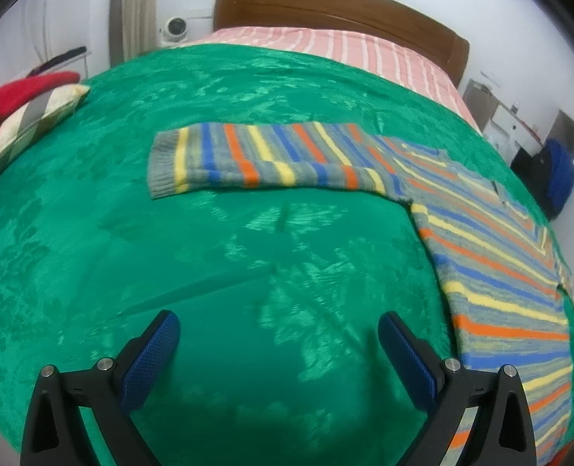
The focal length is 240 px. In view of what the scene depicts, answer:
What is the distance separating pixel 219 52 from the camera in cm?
58.8

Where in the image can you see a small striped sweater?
[484, 259]

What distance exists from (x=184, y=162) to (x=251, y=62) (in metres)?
0.527

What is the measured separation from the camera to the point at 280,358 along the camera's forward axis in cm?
10.5

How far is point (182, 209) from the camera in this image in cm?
15.3

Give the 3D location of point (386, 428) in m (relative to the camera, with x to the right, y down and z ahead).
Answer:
(0.054, 0.101, 0.086)

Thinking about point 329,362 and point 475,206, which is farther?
point 475,206

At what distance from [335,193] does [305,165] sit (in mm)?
33

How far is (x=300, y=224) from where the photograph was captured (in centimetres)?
16.4

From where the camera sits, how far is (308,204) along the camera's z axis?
0.179 meters

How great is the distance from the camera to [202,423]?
0.253 ft

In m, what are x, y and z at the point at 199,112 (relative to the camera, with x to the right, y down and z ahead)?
(-0.105, -0.150, 0.254)

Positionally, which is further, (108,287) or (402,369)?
(108,287)

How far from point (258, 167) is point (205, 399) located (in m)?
0.163

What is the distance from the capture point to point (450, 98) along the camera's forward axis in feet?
3.284

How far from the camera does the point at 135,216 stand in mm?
141

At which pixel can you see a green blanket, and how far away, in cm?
[210,259], 13.3 cm

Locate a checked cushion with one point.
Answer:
(20, 116)

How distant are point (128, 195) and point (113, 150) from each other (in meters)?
0.084

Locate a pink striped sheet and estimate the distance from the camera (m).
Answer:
(338, 46), 1.014 m

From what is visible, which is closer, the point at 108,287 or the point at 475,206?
the point at 108,287
